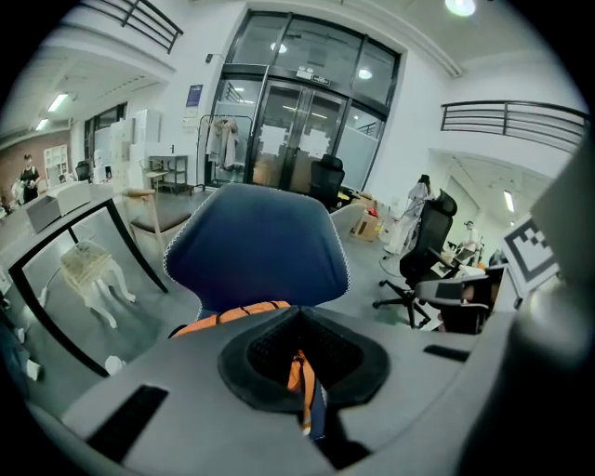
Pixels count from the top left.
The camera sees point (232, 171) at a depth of 245 cm.
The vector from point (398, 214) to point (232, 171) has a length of 337 cm.
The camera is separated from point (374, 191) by 251 cm.
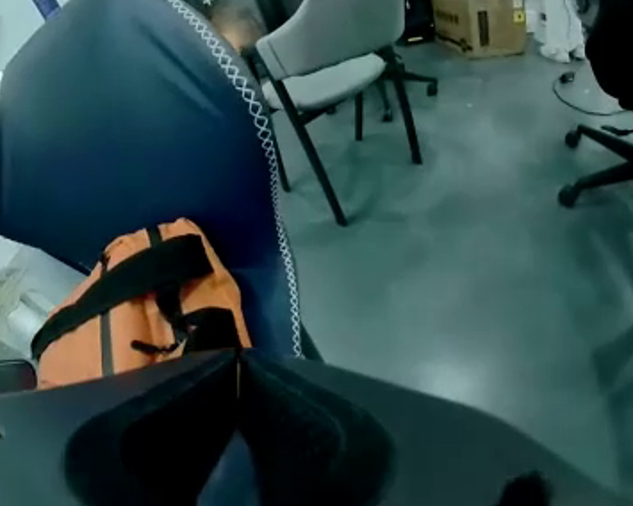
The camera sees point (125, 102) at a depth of 21 cm.
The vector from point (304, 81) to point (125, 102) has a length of 73 cm.
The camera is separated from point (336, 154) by 122 cm.
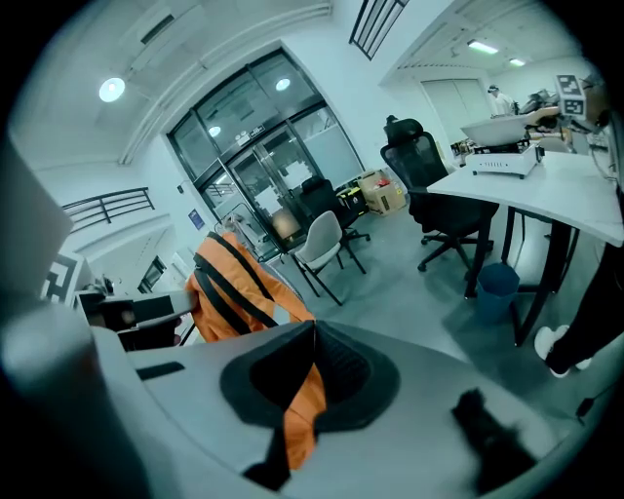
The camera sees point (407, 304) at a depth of 98 cm.
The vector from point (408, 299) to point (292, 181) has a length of 285 cm.
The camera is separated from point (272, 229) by 322 cm.
